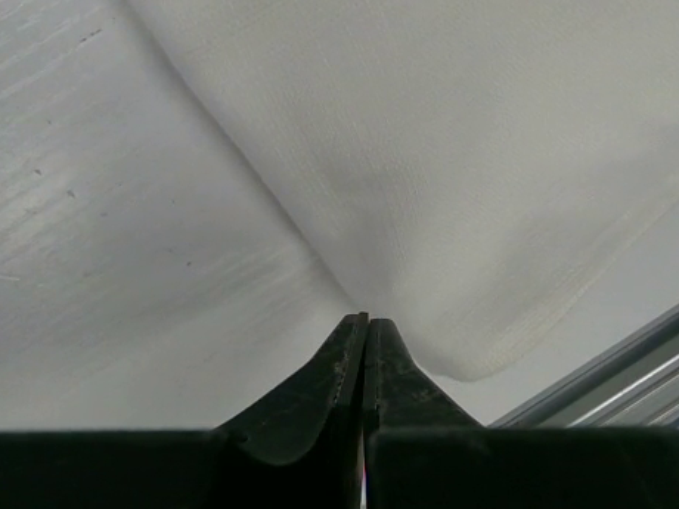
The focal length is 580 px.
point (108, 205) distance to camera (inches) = 5.8
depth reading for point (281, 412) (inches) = 3.3
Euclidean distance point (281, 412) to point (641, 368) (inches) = 9.7
